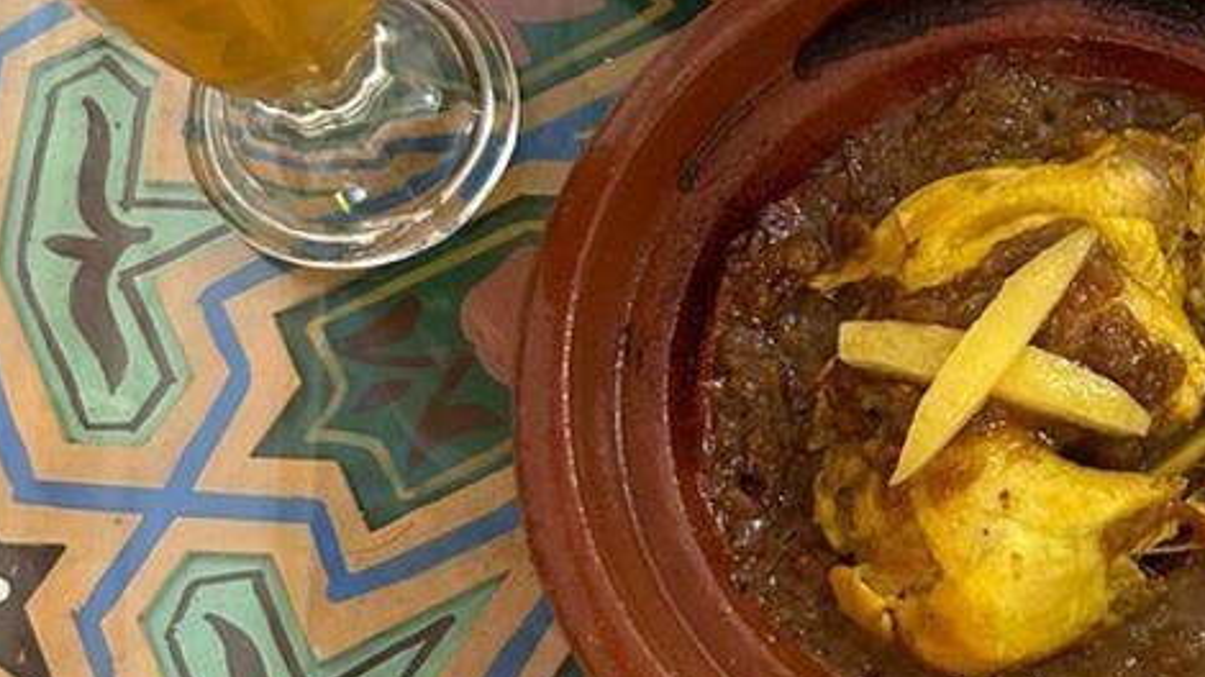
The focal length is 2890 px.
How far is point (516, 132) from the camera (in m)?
0.687
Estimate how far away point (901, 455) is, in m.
0.596
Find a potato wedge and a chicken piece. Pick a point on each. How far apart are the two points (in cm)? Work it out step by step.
Potato wedge: at (1013, 385), depth ≈ 59.4 cm
Chicken piece: at (1001, 547), depth ≈ 58.2 cm
Difference in the image plane ≈ 3.2 cm
Depth difference = 59.4 - 58.2 = 1.2 cm
Total distance = √(difference in the image plane² + depth difference²) = √(3.2² + 1.2²) = 3.4 cm
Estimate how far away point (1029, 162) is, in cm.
64.2
